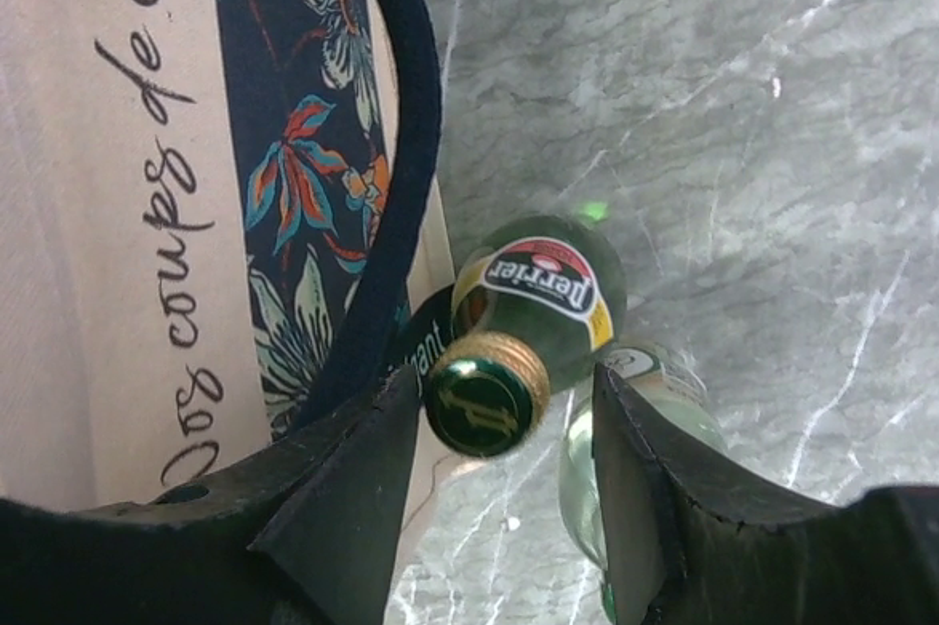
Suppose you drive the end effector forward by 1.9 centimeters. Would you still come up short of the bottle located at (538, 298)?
yes

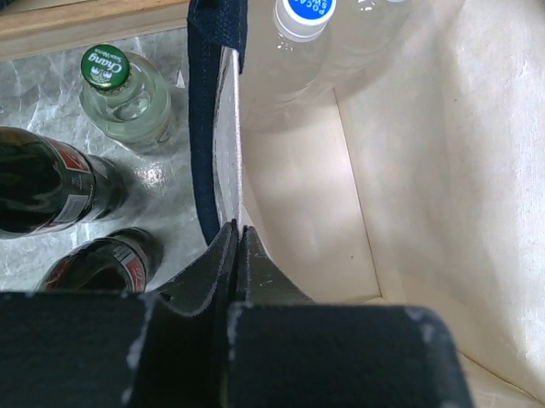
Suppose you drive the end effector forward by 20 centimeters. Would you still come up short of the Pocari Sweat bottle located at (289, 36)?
no

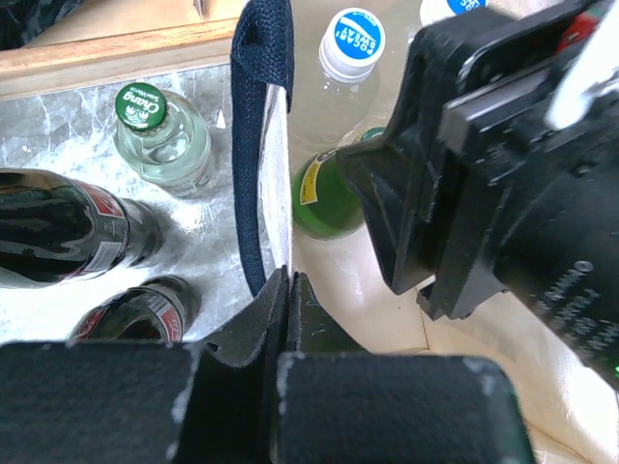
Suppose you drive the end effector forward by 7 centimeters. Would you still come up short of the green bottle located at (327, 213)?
yes

